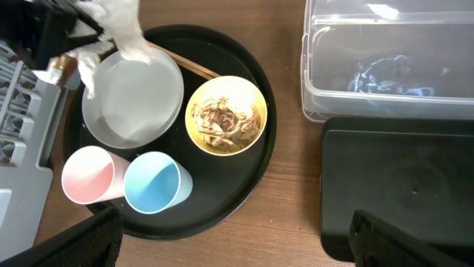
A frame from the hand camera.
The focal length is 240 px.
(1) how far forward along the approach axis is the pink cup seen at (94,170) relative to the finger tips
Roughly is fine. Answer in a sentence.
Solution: The pink cup seen at (94,170) is 9 inches ahead.
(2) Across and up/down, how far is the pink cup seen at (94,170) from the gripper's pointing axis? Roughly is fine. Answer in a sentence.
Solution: The alignment correction needed for the pink cup seen at (94,170) in the end effector's frame is 8 inches left and 5 inches down.
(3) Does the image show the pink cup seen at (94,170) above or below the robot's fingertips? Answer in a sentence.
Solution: The pink cup seen at (94,170) appears above the robot's fingertips in the image.
